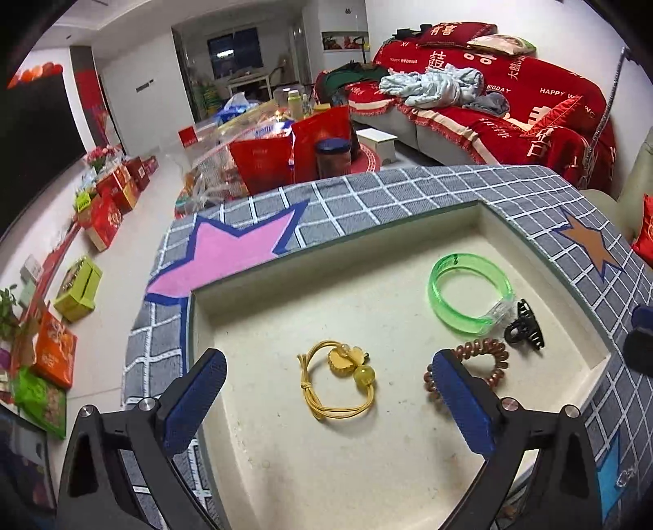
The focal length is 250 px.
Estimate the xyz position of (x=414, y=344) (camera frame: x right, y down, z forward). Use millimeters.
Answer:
(59, 46, 165)

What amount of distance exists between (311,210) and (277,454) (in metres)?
0.251

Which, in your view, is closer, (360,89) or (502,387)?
(502,387)

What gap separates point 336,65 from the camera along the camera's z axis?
3104 mm

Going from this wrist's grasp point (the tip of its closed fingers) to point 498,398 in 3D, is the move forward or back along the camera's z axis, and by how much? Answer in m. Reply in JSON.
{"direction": "back", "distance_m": 0.064}

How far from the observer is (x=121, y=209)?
1.608 meters

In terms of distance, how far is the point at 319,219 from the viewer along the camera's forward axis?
11.00 inches

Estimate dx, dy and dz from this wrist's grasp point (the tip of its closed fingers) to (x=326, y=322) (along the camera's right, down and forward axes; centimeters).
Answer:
(-0.2, -0.3, 5.5)

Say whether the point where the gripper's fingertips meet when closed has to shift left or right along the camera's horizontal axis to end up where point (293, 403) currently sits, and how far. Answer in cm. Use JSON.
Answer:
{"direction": "left", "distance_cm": 2.3}

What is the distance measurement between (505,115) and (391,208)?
1.471 meters

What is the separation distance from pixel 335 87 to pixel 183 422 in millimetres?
2686

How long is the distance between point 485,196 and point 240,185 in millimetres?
589

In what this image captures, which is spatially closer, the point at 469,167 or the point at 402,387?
the point at 402,387

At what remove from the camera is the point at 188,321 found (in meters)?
0.158

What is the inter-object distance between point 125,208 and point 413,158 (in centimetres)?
239.4

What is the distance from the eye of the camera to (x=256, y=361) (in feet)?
0.557

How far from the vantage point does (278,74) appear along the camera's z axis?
3991 mm

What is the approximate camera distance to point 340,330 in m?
0.179

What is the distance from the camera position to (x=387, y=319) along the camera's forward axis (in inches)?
7.14

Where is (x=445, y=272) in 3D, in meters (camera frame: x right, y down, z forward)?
(0.101, -0.006, 0.203)

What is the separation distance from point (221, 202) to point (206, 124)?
0.278 meters

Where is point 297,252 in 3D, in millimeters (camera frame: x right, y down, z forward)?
(-24, -21, 191)

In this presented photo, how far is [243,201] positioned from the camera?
1.038 ft

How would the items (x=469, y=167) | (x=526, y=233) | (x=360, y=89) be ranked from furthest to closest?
1. (x=360, y=89)
2. (x=469, y=167)
3. (x=526, y=233)

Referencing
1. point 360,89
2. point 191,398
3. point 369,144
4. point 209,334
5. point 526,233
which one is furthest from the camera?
point 360,89

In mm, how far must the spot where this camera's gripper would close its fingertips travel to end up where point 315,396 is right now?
41

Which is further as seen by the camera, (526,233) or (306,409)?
(526,233)
